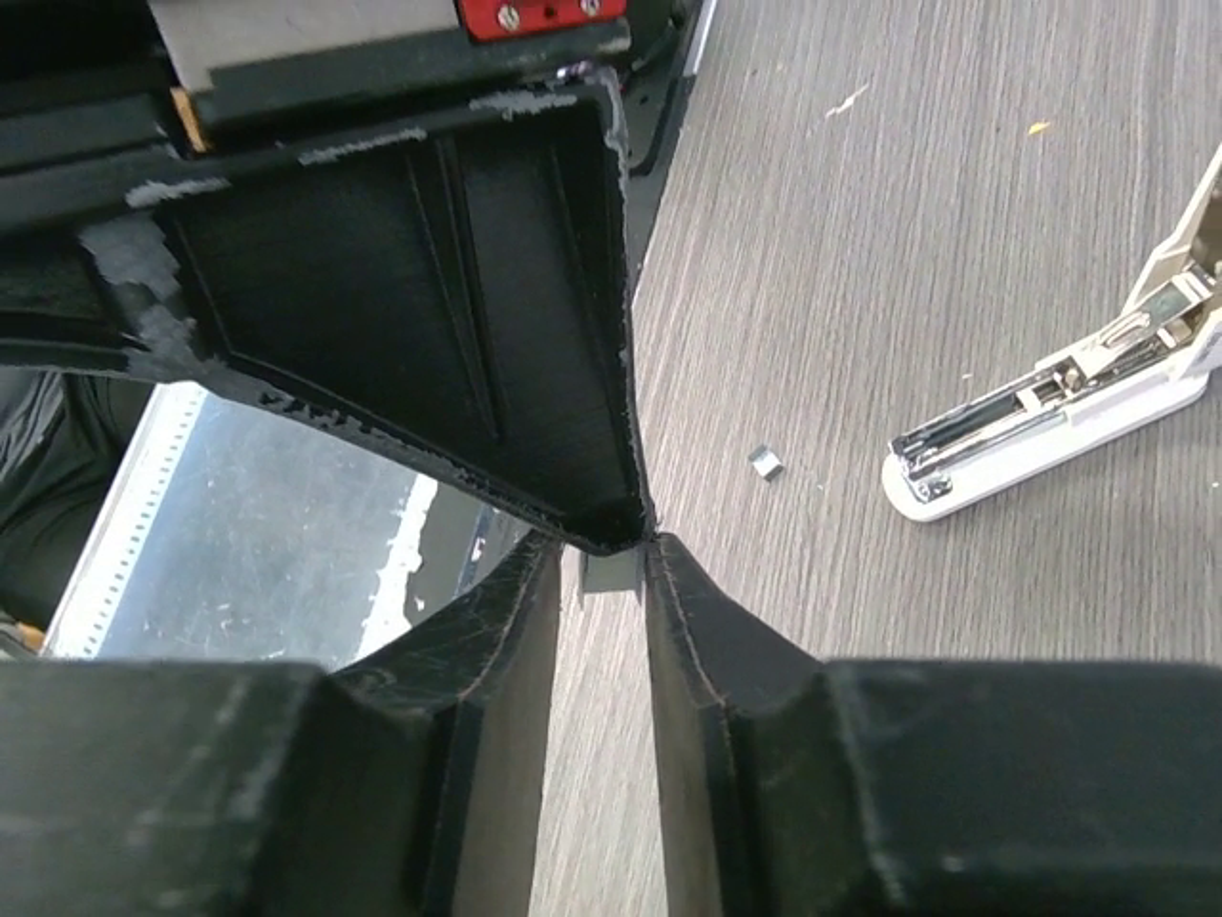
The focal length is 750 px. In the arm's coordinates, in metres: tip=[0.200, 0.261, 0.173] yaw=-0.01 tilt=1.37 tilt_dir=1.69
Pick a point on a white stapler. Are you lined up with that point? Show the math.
White stapler: pixel (1142, 367)
Spot straight below the gripper: (599, 548)
Error right in the image ≈ 0.112 m
Error up in the image ≈ 0.075 m
Image right, in the arm's axes = (cos(yaw), sin(yaw)) = (cos(-0.01), sin(-0.01)) = (1.000, -0.010)
Image up, in the arm's axes = (-sin(yaw), cos(yaw)) = (0.010, 1.000)
Move = error right · image right + error up · image up = 0.112 · (1.000, -0.010) + 0.075 · (0.010, 1.000) = (0.113, 0.074) m
Goal = tip + move = (0.200, 0.261) + (0.113, 0.074) = (0.313, 0.335) m
Distance to move = √(0.113² + 0.074²) = 0.135 m
Lined up (within 0.02 m)? 0.135 ≥ 0.02, so no
